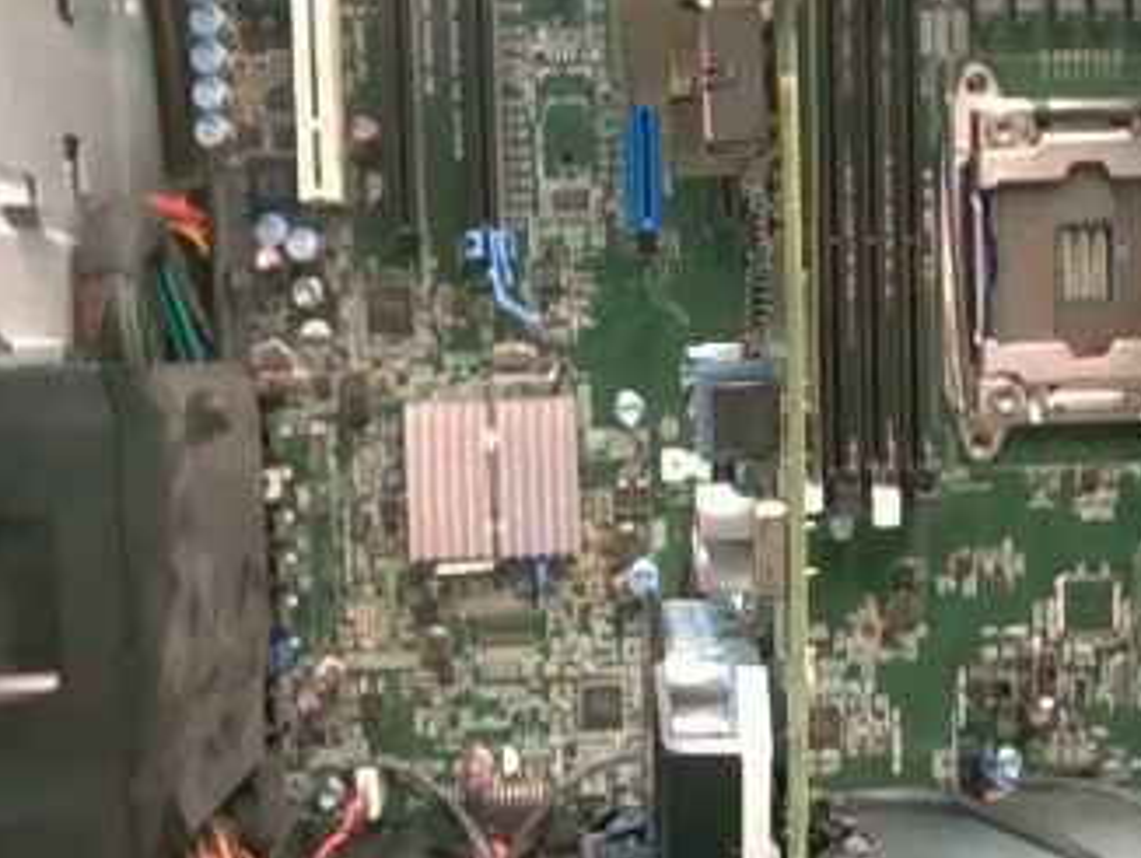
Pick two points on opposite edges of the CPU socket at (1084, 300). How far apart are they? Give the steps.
Physical size ≈ 8.3 cm
Endpoints: (1080, 104), (1087, 423)
Size in the image = √((1087 - 1080)² + (423 - 104)²) = 319 px
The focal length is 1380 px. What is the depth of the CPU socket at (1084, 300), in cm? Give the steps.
Distance = focal length · physical size / size in the image = 1380 · 8.3 / 319 = 35.9 cm
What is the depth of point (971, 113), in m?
0.358
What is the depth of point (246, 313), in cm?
34.8
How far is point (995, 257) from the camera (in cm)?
36.1
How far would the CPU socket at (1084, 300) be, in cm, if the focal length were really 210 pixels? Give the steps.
Distance = focal length · physical size / size in the image = 210 · 8.3 / 319 = 5.5 cm
